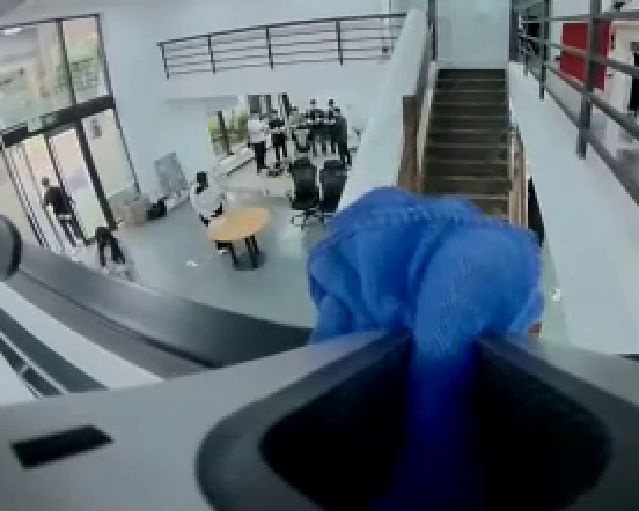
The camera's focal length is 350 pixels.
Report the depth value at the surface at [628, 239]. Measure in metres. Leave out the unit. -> 0.81
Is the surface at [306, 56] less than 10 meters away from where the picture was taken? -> yep
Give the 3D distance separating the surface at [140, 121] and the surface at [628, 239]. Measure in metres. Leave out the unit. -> 9.27
